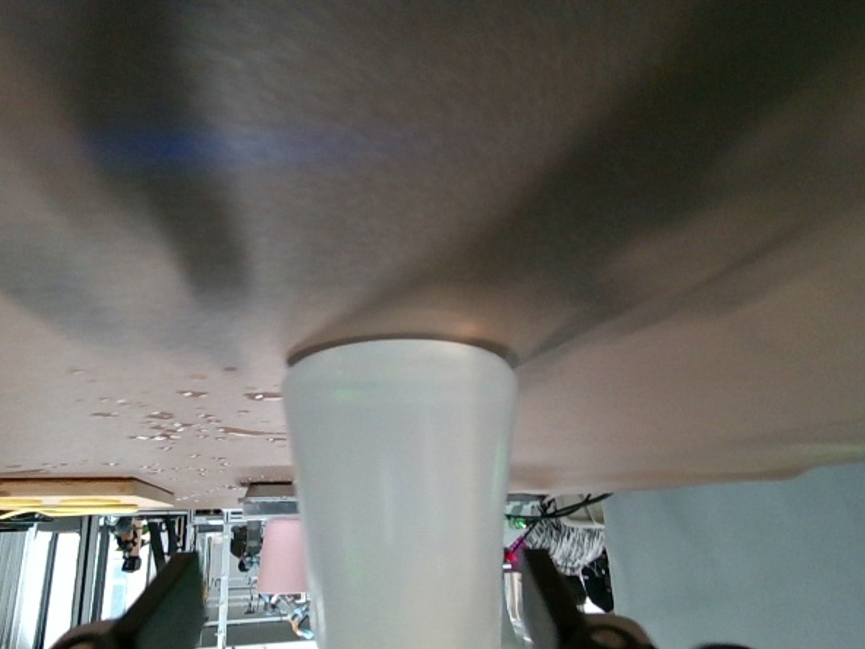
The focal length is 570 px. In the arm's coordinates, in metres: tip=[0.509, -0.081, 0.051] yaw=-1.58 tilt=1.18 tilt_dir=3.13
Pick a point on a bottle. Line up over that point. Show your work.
Bottle: pixel (398, 497)
Going straight down, the gripper lands at: (364, 372)
Offset right in the image ~ 0.010 m
Offset up in the image ~ 0.026 m, ignoring height (the point only appears below the landing spot because of the viewpoint)
Image right, in the arm's axes = (cos(yaw), sin(yaw)) = (cos(-1.58), sin(-1.58)) = (-0.009, -1.000)
Image up, in the arm's axes = (-sin(yaw), cos(yaw)) = (1.000, -0.009)
Move = offset right * image right + offset up * image up = 0.010 * (-0.009, -1.000) + 0.026 * (1.000, -0.009) = (0.026, -0.010) m
Target = tip + move = (0.509, -0.081) + (0.026, -0.010) = (0.535, -0.091) m
Length of the move = sqrt(0.026**2 + (-0.010)**2) = 0.028 m
Lined up to begin with (within 0.02 m)? 0.028 >= 0.02, so no
